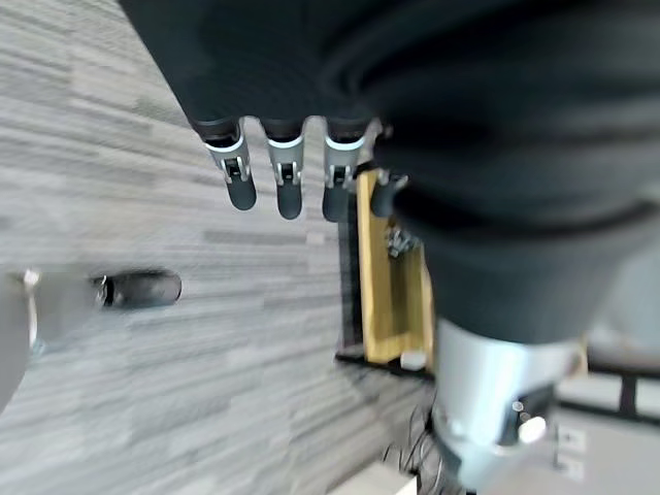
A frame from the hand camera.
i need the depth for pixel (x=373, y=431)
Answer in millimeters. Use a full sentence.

Relative to the camera, pixel (x=373, y=431) sits at a depth of 1057 mm.

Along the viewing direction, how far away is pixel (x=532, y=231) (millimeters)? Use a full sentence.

The range from the camera to pixel (x=532, y=231) is 61 mm.

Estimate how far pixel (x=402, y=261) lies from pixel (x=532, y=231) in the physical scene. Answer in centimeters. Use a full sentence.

The straight-line distance between pixel (x=532, y=231) and pixel (x=402, y=261) is 92.5 cm.

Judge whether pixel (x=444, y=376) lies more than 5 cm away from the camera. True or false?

true

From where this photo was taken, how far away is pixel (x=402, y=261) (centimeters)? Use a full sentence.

Pixel (x=402, y=261) sits 97.2 cm from the camera.

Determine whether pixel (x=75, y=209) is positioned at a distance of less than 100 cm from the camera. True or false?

true

